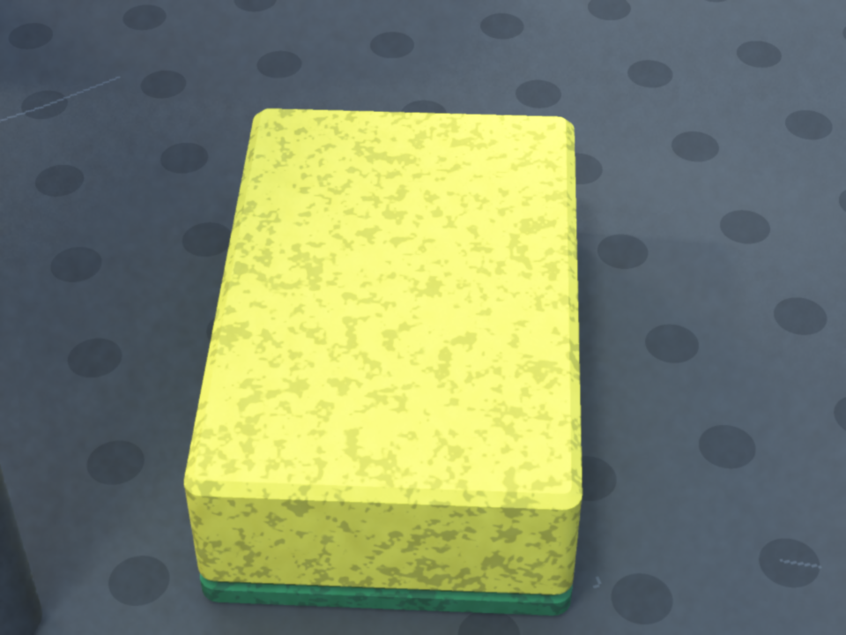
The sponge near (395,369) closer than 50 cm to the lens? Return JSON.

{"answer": true}

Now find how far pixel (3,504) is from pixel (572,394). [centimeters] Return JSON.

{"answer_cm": 10.5}

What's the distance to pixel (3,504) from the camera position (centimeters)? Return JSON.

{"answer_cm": 29.3}

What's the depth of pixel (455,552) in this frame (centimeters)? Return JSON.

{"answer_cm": 30.8}

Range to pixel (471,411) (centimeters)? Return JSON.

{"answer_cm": 31.1}

